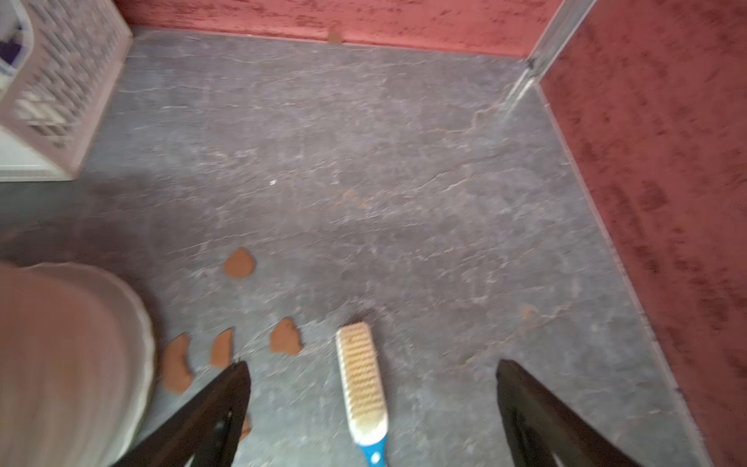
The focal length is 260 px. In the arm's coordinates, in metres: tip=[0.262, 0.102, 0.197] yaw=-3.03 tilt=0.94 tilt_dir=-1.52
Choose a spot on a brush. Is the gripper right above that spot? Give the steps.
Brush: at (362, 380)
Where the gripper would land: (359, 376)
Error right in the picture ≈ 0.003 m
Error up in the picture ≈ -0.003 m
Picture right, in the arm's axes = (cos(yaw), sin(yaw)) = (cos(-3.03), sin(-3.03)) = (-0.994, -0.111)
Picture up, in the arm's axes = (-sin(yaw), cos(yaw)) = (0.111, -0.994)
Move = error right × picture right + error up × picture up = 0.003 × (-0.994, -0.111) + (-0.003) × (0.111, -0.994) = (-0.003, 0.003) m
Target = tip + move = (0.262, 0.102) + (-0.003, 0.003) = (0.259, 0.105) m
Distance to move = √((-0.003)² + 0.003²) = 0.004 m
Lined up (within 0.02 m)? 0.004 < 0.02, so yes
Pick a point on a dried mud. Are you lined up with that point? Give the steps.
Dried mud: at (286, 336)
Where the gripper would land: (359, 376)
Error right in the picture ≈ -0.074 m
Error up in the picture ≈ 0.033 m
Picture right, in the arm's axes = (cos(yaw), sin(yaw)) = (cos(-3.03), sin(-3.03)) = (-0.994, -0.111)
Picture up, in the arm's axes = (-sin(yaw), cos(yaw)) = (0.111, -0.994)
Move = error right × picture right + error up × picture up = -0.074 × (-0.994, -0.111) + 0.033 × (0.111, -0.994) = (0.077, -0.025) m
Target = tip + move = (0.262, 0.102) + (0.077, -0.025) = (0.339, 0.077) m
Distance to move = √(0.077² + (-0.025)²) = 0.081 m
Lined up (within 0.02 m)? 0.081 ≥ 0.02, so no
